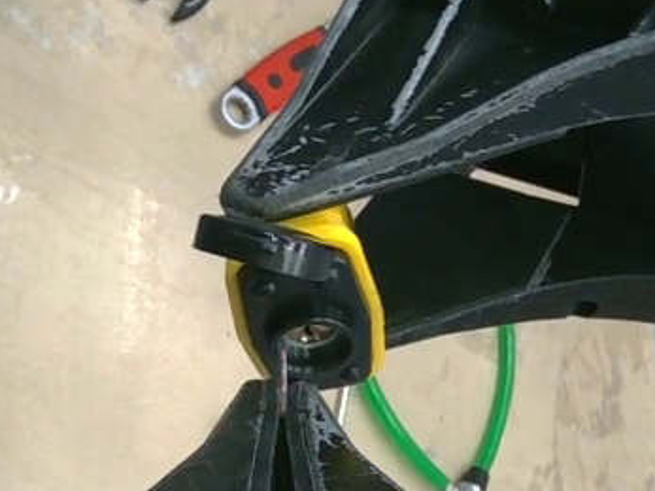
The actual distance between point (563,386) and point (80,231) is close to 18.1 inches.
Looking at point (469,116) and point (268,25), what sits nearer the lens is point (469,116).
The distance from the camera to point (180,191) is 21.3 inches.
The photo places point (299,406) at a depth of 4.9 inches.
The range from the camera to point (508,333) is 27.6 inches.
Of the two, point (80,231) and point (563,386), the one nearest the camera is point (80,231).
